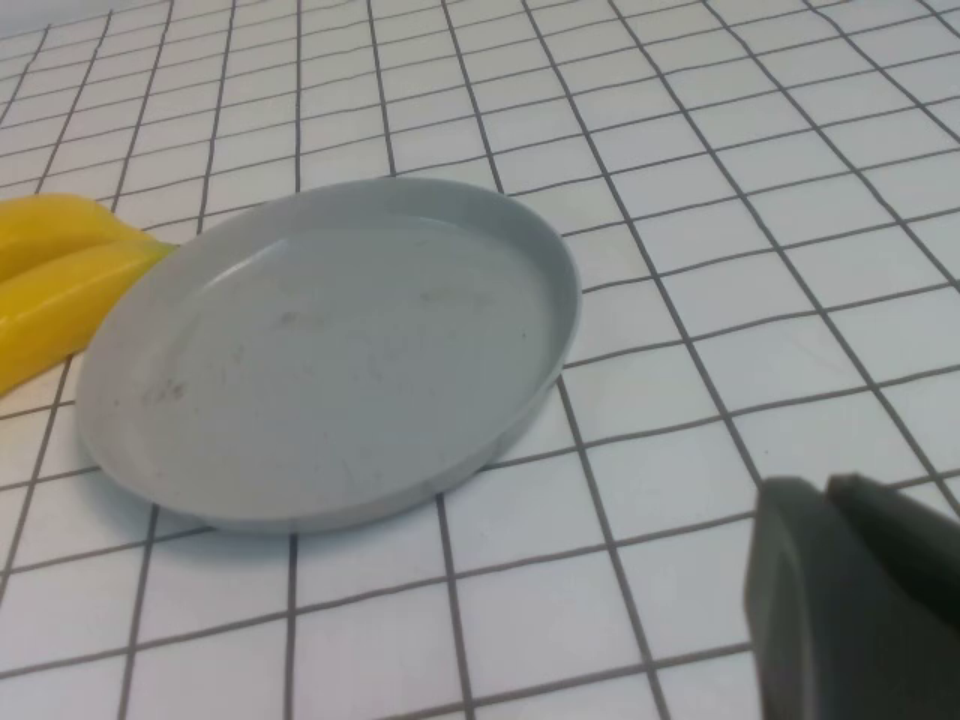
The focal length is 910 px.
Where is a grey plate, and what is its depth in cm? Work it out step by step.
Location: (330, 347)
Endpoints: (78, 433), (579, 285)
Apparent size = sqrt((579 - 78)**2 + (433 - 285)**2) = 522 px
Real size ~ 18.8 cm
Distance = focal length * real size / apparent size = 910 * 18.8 / 522 = 32.8 cm
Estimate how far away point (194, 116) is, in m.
0.549
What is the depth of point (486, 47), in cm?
54.9
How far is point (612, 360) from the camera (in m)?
0.332
